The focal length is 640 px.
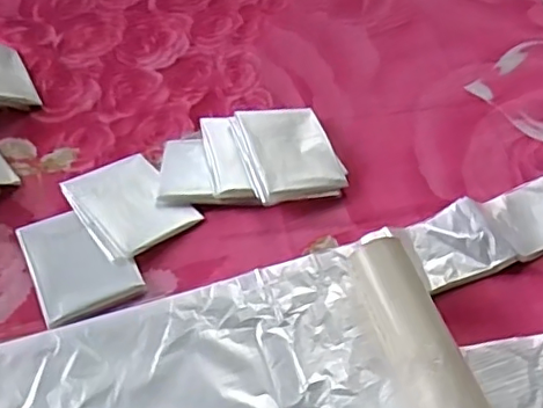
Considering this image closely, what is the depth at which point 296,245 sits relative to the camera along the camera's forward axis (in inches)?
17.61

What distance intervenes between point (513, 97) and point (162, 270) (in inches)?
12.40

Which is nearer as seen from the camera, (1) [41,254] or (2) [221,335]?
(2) [221,335]

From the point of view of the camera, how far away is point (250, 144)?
0.479 metres

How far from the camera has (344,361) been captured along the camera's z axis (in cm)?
38.5

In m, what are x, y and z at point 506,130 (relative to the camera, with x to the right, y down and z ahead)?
(0.188, -0.059, 0.502)

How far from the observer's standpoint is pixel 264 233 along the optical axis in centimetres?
45.4

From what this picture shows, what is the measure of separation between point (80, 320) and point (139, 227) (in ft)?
0.243

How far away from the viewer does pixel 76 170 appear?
503 millimetres

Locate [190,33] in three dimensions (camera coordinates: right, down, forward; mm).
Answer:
(-73, -155, 603)

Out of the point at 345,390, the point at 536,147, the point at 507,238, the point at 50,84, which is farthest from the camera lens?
the point at 50,84

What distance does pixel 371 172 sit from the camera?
1.586 feet

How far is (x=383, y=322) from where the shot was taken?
1.222ft

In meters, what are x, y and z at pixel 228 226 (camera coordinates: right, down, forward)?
(-0.030, 0.016, 0.458)

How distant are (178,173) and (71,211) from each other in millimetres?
79

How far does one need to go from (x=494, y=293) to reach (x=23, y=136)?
0.372m

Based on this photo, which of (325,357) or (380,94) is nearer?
(325,357)

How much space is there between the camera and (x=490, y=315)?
1.307ft

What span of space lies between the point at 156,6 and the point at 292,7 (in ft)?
0.417

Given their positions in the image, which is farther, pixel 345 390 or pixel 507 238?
pixel 507 238

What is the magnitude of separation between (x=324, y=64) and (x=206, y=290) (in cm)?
24.2

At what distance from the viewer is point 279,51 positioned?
578 mm

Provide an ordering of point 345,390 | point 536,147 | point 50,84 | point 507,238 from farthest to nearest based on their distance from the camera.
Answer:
point 50,84 > point 536,147 > point 507,238 > point 345,390
